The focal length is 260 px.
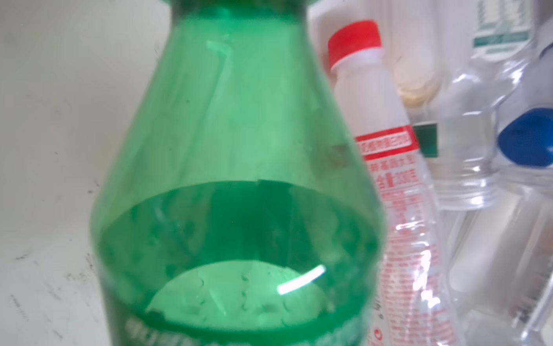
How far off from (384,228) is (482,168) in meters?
0.071

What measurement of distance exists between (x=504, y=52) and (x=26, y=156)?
27.0 centimetres

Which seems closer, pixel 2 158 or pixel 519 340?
pixel 2 158

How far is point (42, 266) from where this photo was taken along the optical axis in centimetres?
15.2

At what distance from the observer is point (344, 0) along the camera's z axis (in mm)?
183

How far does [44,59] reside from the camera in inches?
5.69

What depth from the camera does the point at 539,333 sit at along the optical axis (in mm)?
161

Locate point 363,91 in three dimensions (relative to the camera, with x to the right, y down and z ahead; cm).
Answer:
(4.9, -4.4, 16.1)

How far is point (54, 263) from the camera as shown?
0.153 meters

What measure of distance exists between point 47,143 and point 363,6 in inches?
8.71

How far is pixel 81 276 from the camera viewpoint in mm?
157

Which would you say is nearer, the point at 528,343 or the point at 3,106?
the point at 3,106

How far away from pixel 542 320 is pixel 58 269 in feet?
0.933

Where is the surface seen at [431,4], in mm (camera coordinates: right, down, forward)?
(102, -106, 197)

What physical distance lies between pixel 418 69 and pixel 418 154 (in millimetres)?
74

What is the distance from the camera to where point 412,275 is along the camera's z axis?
0.146 metres

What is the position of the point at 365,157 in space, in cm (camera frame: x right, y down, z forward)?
(4.8, -0.8, 15.3)

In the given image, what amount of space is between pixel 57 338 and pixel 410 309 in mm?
220

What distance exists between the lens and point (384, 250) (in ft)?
0.477

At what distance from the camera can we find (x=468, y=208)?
0.168 metres
